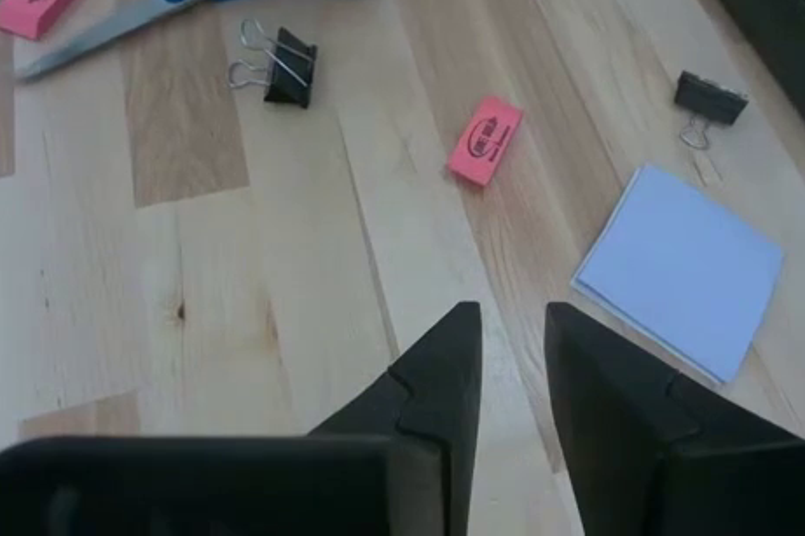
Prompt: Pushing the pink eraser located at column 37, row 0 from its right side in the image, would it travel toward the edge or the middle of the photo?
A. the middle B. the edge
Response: B.

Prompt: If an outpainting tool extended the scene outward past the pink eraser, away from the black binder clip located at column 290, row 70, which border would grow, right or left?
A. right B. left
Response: B.

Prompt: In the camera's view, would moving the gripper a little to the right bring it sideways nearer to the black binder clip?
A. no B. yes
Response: A.

